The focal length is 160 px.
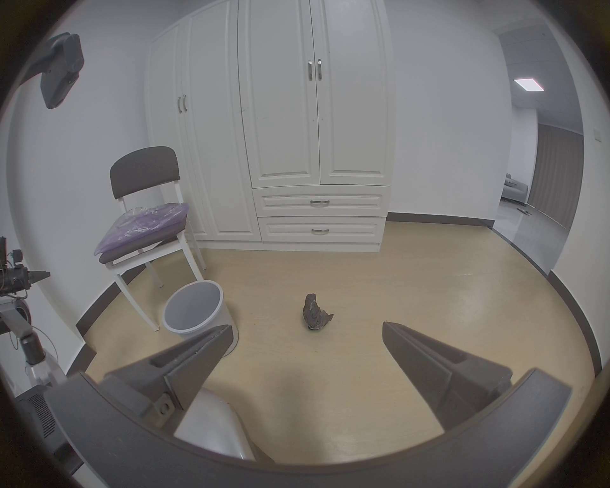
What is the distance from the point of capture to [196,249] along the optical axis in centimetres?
91.2

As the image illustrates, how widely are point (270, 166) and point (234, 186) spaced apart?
10.37 inches

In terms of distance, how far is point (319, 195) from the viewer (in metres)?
0.90

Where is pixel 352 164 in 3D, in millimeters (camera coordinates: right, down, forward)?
(245, -420, 793)

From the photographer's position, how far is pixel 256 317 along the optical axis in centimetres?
68.7

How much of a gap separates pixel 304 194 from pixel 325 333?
2.311ft

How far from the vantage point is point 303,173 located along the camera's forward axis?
0.85 m

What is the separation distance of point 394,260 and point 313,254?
53.6cm

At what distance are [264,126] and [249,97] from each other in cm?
18.9

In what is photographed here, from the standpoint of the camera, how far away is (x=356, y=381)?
43.5 cm

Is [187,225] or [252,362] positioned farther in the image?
[187,225]

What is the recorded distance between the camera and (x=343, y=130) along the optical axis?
0.71 meters

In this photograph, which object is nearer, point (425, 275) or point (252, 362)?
point (252, 362)

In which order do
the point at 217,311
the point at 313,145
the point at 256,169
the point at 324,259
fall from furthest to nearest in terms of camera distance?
the point at 324,259 > the point at 256,169 > the point at 313,145 > the point at 217,311

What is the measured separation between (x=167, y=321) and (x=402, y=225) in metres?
1.73

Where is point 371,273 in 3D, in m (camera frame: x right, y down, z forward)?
(0.380, 0.162, 0.896)

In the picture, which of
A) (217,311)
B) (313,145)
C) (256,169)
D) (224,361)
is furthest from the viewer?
(256,169)

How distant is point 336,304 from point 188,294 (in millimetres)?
628

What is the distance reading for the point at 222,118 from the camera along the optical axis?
2.342 feet

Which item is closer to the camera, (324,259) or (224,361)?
(224,361)

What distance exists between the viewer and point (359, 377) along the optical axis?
44.5 centimetres

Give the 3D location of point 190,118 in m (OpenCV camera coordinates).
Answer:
(-0.690, -0.758, 0.706)

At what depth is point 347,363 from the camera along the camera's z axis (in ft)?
1.62
